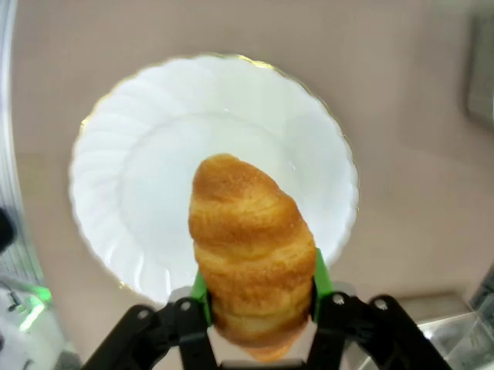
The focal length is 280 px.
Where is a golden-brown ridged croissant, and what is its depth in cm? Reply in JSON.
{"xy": [255, 248], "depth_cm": 10.8}
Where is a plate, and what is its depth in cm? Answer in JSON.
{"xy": [186, 109], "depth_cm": 17.4}
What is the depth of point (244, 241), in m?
0.11
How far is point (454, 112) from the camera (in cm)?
18.8
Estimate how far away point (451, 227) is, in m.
0.24
